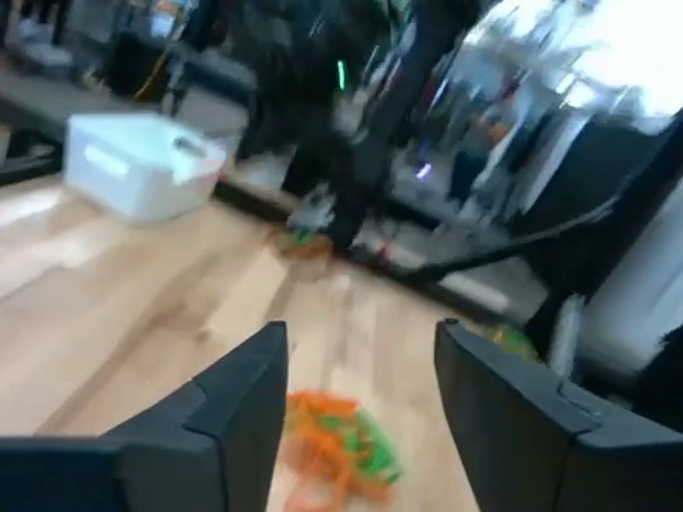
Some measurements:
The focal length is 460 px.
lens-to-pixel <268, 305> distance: 51.9 centimeters
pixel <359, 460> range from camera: 34.1 centimeters
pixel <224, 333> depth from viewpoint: 43.7 centimeters
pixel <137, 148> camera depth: 66.9 centimeters
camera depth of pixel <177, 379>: 35.8 centimeters
